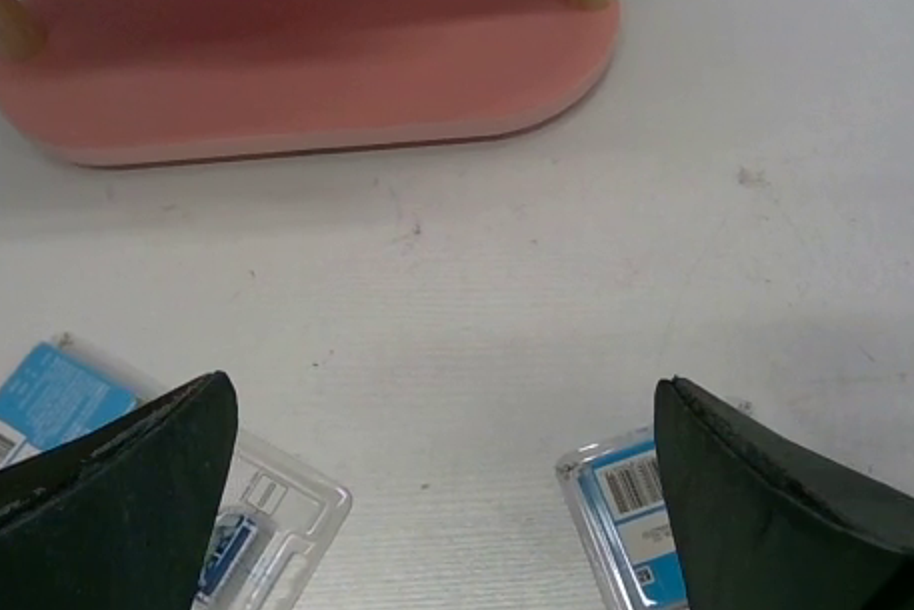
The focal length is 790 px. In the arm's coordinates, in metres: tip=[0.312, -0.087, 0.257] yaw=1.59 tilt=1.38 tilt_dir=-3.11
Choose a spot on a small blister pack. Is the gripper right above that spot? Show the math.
Small blister pack: at (609, 479)
Where the gripper would land: (494, 587)
Gap right in the image ≈ 0.056 m
Gap up in the image ≈ 0.050 m
Image right, in the arm's axes = (cos(yaw), sin(yaw)) = (cos(1.59), sin(1.59)) = (-0.019, 1.000)
Image up, in the arm's axes = (-sin(yaw), cos(yaw)) = (-1.000, -0.019)
Move = gap right · image right + gap up · image up = 0.056 · (-0.019, 1.000) + 0.050 · (-1.000, -0.019) = (-0.051, 0.055) m
New position = tip + move = (0.312, -0.087) + (-0.051, 0.055) = (0.261, -0.032) m
Length of the move = √((-0.051)² + 0.055²) = 0.075 m
Lined up (within 0.02 m)? 0.075 ≥ 0.02, so no
